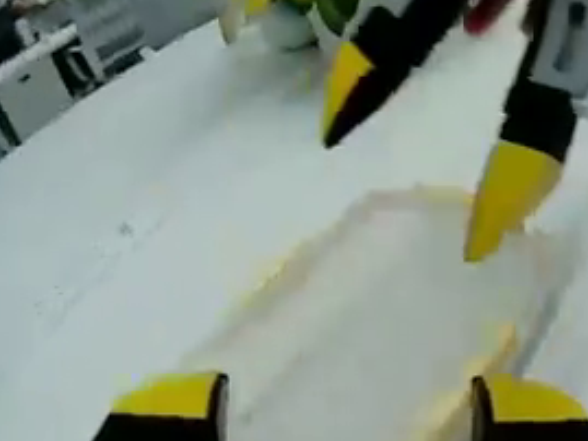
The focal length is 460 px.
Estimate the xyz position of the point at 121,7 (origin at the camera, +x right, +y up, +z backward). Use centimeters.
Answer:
(-110.1, 126.0, -247.8)

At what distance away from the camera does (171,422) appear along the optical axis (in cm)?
9.3

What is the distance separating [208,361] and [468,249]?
7.87 inches

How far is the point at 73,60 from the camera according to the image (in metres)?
2.673

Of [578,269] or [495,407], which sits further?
[578,269]

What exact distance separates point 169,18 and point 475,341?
278.4 centimetres

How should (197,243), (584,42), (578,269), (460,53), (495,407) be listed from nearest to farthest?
(495,407)
(584,42)
(578,269)
(197,243)
(460,53)

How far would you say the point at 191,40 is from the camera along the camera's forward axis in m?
1.018

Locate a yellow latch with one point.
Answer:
(464,391)

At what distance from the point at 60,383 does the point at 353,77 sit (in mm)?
312

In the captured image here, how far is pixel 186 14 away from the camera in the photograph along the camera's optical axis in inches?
101.02

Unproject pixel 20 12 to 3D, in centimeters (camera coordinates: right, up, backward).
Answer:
(-285.5, 196.8, -372.6)

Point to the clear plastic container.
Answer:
(370, 354)

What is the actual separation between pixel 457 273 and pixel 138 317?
0.242 m

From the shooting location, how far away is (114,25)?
8.198ft

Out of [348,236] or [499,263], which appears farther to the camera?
[348,236]

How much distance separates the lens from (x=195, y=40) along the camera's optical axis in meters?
1.003

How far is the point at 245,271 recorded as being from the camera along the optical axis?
0.352 metres

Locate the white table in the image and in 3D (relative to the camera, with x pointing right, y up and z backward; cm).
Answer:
(31, 278), at (-28.6, -7.0, -44.2)

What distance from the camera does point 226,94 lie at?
0.649 m
